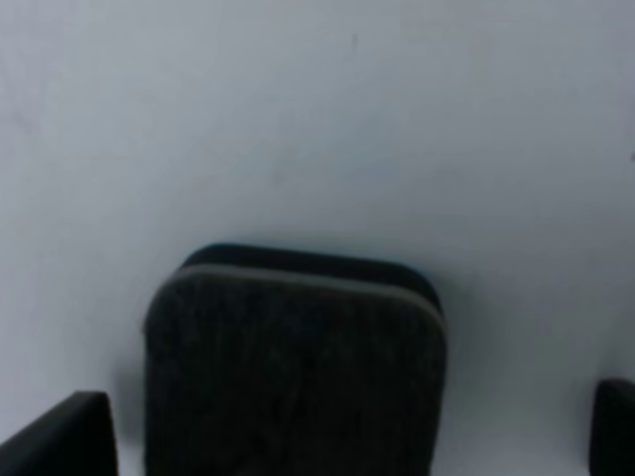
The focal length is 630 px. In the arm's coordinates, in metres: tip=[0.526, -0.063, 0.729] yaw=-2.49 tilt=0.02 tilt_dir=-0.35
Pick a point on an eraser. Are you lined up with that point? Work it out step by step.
Eraser: pixel (296, 379)
Where the gripper would land: (354, 419)
Offset right in the image ~ -0.010 m
Offset up in the image ~ 0.014 m
Image right, in the arm's axes = (cos(yaw), sin(yaw)) = (cos(-2.49), sin(-2.49)) = (-0.795, -0.606)
Image up, in the arm's axes = (-sin(yaw), cos(yaw)) = (0.606, -0.795)
Move = offset right * image right + offset up * image up = -0.010 * (-0.795, -0.606) + 0.014 * (0.606, -0.795) = (0.016, -0.005) m
Target = tip + move = (0.526, -0.063) + (0.016, -0.005) = (0.542, -0.068) m
Length of the move = sqrt(0.016**2 + (-0.005)**2) = 0.017 m
Lined up (within 0.02 m)? 0.017 < 0.02, so yes
